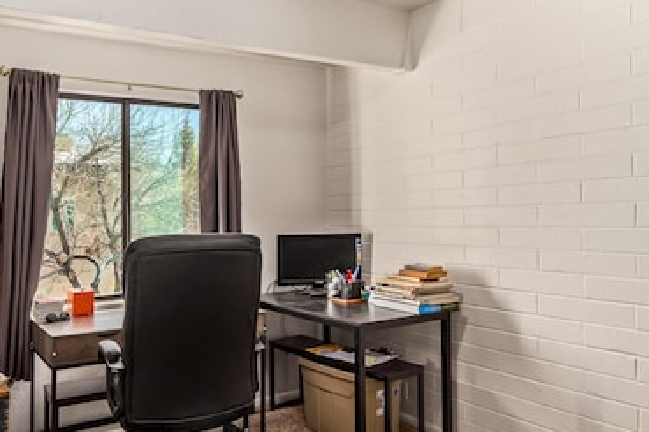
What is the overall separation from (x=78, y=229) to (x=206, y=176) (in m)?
0.85

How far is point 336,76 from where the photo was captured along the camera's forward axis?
4.37 m

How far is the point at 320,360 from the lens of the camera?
11.8 feet

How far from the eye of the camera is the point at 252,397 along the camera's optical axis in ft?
8.49

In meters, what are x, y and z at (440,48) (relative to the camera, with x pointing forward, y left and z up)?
(3.63, -0.67, 1.00)

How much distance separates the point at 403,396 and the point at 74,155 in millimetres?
2474

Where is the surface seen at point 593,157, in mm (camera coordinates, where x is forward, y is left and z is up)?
(2940, -1202, 278)

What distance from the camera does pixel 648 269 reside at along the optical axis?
110 inches

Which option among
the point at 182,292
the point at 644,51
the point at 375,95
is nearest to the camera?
the point at 182,292

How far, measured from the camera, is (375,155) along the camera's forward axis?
4.09 m

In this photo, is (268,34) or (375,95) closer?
(268,34)

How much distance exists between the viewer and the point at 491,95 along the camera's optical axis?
11.0 ft

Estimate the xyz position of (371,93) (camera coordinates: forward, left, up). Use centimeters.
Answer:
(409, -31, 83)

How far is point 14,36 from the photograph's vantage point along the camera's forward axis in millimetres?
3065

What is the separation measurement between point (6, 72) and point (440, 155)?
2.49 meters

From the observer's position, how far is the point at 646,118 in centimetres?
276

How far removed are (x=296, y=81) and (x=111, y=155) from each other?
1.47m

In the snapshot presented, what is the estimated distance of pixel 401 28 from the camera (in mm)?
3771

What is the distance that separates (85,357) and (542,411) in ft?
7.29

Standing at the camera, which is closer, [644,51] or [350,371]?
[644,51]

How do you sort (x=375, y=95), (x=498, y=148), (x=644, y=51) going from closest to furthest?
(x=644, y=51)
(x=498, y=148)
(x=375, y=95)

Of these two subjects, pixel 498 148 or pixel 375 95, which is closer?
pixel 498 148

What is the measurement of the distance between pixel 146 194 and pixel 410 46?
189cm
